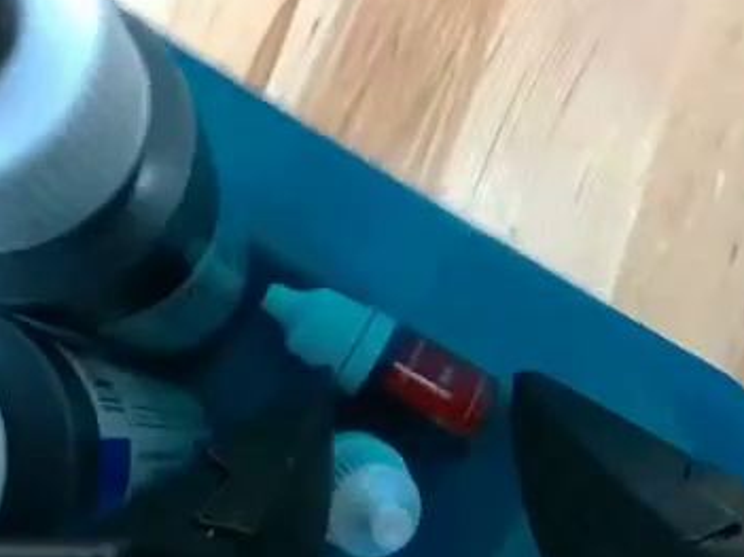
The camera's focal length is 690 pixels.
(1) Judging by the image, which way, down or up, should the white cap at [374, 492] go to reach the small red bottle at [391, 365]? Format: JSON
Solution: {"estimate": "up"}
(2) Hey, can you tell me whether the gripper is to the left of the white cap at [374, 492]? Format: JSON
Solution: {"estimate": false}
